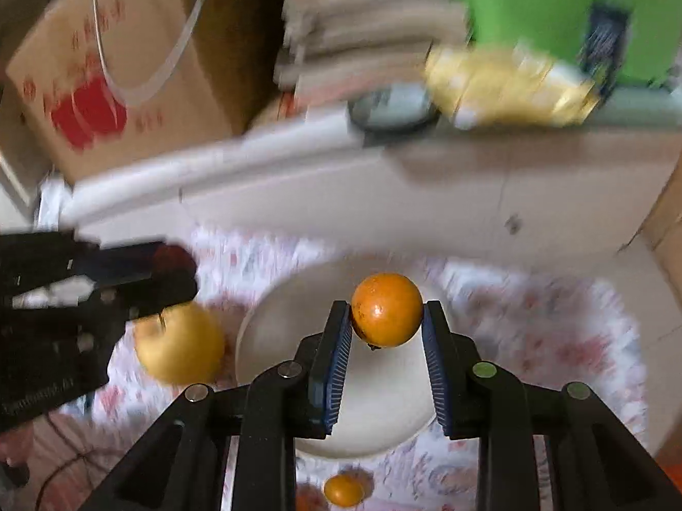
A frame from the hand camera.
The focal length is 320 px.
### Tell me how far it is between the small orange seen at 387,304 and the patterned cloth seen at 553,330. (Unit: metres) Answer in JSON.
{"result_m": 0.223}

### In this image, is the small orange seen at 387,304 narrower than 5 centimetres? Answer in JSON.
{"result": true}

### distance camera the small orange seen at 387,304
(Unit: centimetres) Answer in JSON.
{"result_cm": 11.0}

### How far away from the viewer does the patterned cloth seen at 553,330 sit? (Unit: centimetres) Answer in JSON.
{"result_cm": 25.5}

